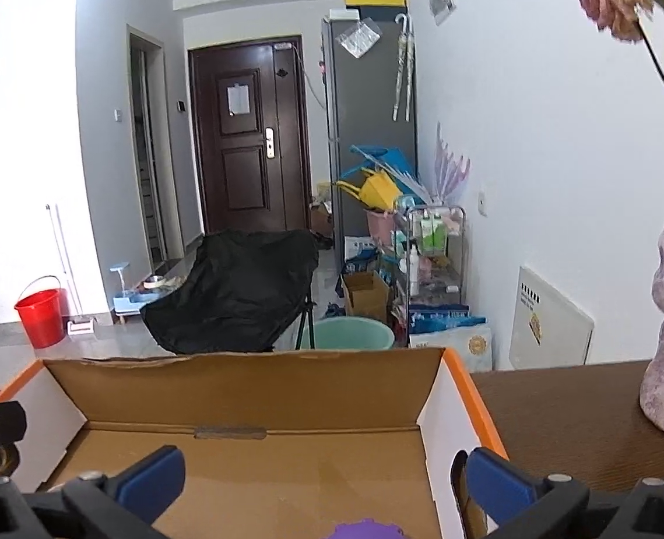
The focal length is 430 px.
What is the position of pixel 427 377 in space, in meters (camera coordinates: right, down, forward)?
(0.067, 0.074, 0.290)

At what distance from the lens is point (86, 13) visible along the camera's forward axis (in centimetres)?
205.7

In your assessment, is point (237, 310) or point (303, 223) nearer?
point (237, 310)

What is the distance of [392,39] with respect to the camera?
97.18 inches

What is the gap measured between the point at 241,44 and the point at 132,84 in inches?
55.17

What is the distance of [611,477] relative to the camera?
0.231 metres

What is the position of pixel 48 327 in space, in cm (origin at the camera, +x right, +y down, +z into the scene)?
(-175.4, 28.6, 225.5)

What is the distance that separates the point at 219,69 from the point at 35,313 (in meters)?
3.037

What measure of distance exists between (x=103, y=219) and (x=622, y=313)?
2701mm

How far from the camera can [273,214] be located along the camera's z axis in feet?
14.752

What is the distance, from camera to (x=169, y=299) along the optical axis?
1.422 meters

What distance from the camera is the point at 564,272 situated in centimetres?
98.0

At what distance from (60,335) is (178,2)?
338.4 centimetres

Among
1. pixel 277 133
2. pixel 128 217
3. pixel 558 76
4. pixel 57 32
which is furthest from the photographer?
pixel 277 133

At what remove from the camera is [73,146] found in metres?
2.152

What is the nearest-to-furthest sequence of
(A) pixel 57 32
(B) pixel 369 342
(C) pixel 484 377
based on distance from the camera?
(C) pixel 484 377 < (B) pixel 369 342 < (A) pixel 57 32

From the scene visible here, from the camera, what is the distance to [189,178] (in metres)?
4.172

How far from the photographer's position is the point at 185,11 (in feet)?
12.267

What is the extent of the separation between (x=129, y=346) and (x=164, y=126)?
7.350 ft

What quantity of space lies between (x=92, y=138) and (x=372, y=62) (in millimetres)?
1780

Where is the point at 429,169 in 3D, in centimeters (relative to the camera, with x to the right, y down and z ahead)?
(54.2, -57.5, 236.0)

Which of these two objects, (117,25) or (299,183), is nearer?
(117,25)

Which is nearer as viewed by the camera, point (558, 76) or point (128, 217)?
point (558, 76)
